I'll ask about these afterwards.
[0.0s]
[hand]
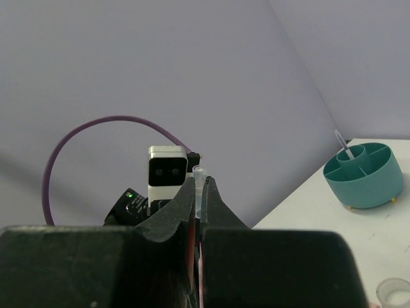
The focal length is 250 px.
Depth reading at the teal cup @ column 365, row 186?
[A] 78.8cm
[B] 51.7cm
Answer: B
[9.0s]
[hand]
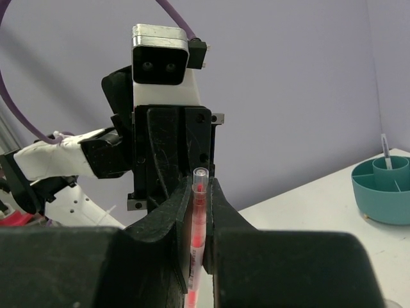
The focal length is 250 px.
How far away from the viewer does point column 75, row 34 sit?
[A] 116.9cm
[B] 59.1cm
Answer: B
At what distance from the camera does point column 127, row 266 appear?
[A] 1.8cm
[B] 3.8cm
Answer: B
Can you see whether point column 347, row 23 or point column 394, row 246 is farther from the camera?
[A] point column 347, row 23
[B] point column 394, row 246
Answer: A
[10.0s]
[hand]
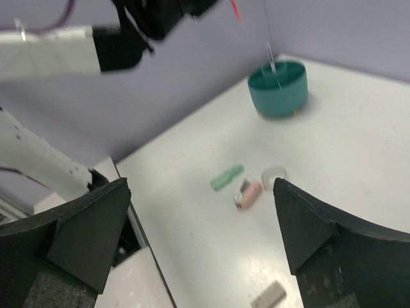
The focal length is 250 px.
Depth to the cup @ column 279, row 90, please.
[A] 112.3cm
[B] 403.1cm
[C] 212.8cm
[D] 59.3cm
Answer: D
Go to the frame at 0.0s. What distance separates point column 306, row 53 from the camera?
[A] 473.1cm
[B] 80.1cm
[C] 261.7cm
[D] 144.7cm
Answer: B
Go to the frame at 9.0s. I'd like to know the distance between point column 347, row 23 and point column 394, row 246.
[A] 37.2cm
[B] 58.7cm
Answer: B
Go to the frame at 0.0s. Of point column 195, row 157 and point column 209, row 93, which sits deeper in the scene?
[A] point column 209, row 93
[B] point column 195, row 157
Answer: A
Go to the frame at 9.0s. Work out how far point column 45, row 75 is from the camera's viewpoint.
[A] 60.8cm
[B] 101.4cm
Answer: A
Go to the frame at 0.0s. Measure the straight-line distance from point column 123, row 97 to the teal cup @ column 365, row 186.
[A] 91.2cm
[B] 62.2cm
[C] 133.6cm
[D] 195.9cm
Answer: B
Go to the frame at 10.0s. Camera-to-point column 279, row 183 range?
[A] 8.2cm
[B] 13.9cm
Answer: B
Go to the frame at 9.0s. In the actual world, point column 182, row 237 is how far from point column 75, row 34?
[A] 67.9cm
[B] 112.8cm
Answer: A
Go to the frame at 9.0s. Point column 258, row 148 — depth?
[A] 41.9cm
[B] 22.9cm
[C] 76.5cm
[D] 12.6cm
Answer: C
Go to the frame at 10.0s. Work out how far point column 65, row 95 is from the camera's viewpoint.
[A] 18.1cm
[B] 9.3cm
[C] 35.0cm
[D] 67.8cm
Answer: D
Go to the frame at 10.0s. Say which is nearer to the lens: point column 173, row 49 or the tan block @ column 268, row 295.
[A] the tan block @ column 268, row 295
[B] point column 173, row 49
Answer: A
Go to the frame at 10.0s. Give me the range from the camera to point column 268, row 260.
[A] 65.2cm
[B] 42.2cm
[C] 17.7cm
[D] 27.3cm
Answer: B
